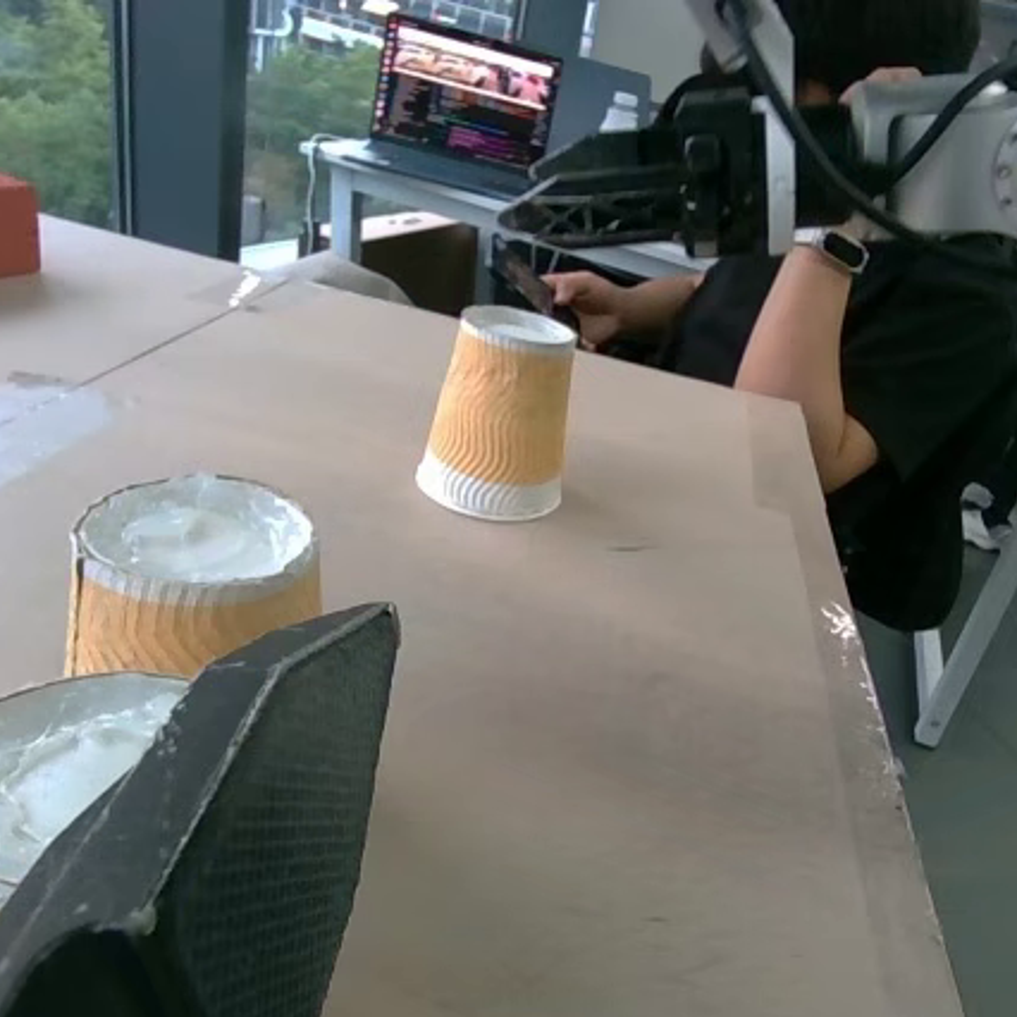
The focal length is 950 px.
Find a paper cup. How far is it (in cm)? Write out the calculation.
Pixel: (490, 464)
Edges: (481, 515), (532, 314)
Span in the image = sqrt((532 - 481)^2 + (515 - 314)^2) = 207 px
True span: about 9.6 cm
Depth = focal length * true span / span in the image = 950 * 9.6 / 207 = 44.1 cm
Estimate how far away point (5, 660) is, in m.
0.28
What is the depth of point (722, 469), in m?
0.56
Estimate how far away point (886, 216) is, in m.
0.35
